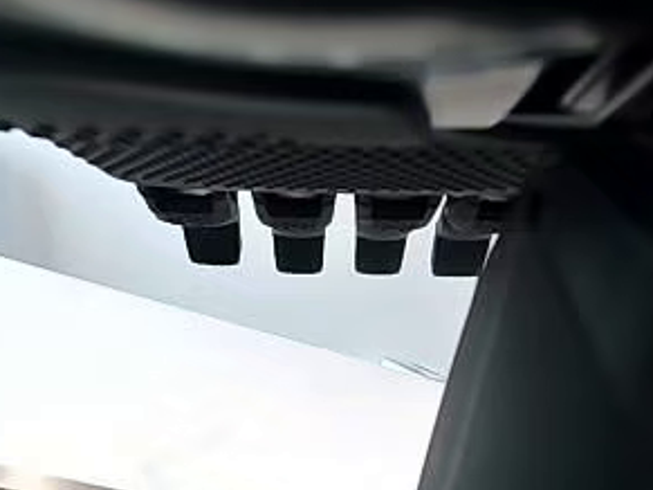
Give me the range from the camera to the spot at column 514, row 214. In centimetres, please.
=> Roughly 6.7 centimetres from the viewpoint.
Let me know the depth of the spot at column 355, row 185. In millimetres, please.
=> That's 76 millimetres.
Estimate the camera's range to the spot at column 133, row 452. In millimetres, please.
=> I'd estimate 412 millimetres.
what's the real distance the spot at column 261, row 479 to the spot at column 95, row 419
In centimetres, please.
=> Approximately 12.4 centimetres.
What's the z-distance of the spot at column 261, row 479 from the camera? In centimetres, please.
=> Somewhere near 43.6 centimetres.
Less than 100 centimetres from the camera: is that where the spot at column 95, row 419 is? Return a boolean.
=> true
